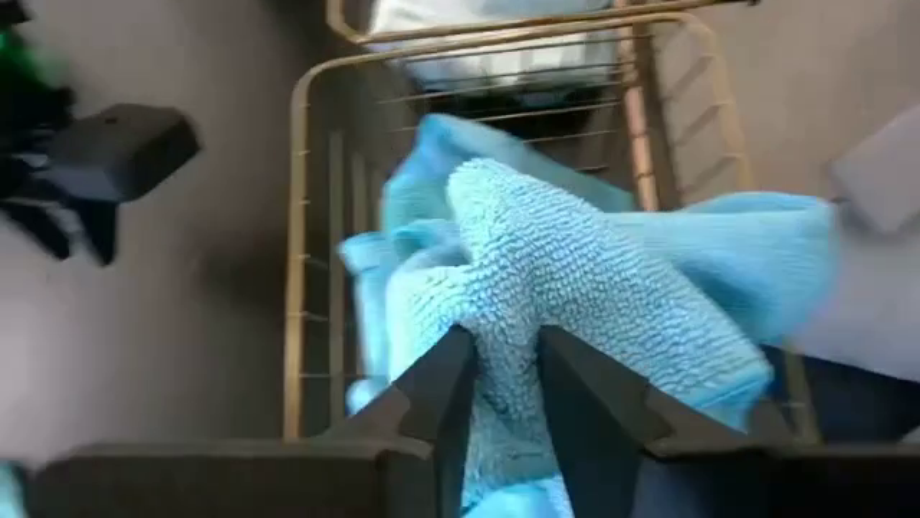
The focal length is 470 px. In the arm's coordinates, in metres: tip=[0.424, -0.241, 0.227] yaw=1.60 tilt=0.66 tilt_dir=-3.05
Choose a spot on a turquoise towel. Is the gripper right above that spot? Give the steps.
Turquoise towel: at (604, 274)
Spot straight below the gripper: (507, 344)
Gap right in the image ≈ 0.024 m
Gap up in the image ≈ 0.016 m
Image right, in the arm's axes = (cos(yaw), sin(yaw)) = (cos(1.60), sin(1.60)) = (-0.029, 1.000)
Image up, in the arm's axes = (-sin(yaw), cos(yaw)) = (-1.000, -0.029)
Move = gap right · image right + gap up · image up = 0.024 · (-0.029, 1.000) + 0.016 · (-1.000, -0.029) = (-0.017, 0.024) m
Goal = tip + move = (0.424, -0.241) + (-0.017, 0.024) = (0.407, -0.217) m
Length of the move = √((-0.017)² + 0.024²) = 0.029 m
Lined up (within 0.02 m)? 0.029 ≥ 0.02, so no
